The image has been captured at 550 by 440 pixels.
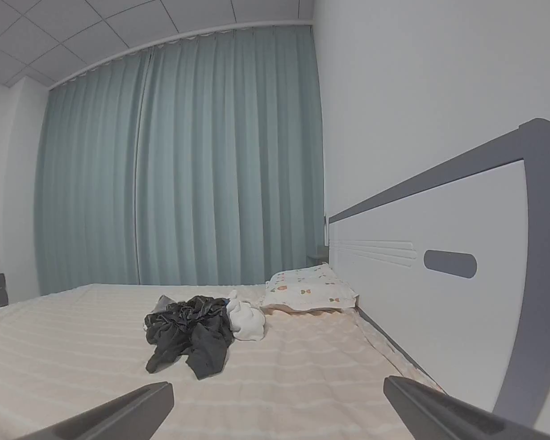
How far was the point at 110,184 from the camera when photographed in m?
2.020

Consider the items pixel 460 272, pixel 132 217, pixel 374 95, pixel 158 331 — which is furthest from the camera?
pixel 132 217

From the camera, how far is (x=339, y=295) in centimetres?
93.0

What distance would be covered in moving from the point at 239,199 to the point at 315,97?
3.762 feet

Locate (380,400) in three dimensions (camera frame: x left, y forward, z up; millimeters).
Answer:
(-207, 329, -332)

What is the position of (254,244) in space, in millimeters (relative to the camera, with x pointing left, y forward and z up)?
(174, 1930, -204)

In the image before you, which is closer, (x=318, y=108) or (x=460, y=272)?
(x=460, y=272)

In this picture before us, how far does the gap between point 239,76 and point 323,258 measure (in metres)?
1.819

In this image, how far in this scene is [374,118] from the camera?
0.766 metres

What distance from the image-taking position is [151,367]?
1.486 ft

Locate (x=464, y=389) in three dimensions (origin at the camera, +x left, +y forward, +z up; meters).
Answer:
(-0.314, 0.242, -0.254)

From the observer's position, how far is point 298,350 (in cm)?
57.3

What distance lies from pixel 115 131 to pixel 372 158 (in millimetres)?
2439

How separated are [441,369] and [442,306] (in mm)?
122

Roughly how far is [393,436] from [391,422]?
0.103ft

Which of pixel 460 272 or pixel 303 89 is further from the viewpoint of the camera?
pixel 303 89

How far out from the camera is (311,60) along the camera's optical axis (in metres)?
2.033

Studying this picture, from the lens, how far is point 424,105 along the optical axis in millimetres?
446

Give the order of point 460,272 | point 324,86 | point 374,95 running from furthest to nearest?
point 324,86
point 374,95
point 460,272

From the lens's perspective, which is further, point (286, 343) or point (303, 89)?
point (303, 89)

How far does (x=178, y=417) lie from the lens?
11.76 inches

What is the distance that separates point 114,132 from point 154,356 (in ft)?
7.939

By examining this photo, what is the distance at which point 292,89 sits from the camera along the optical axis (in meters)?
2.027
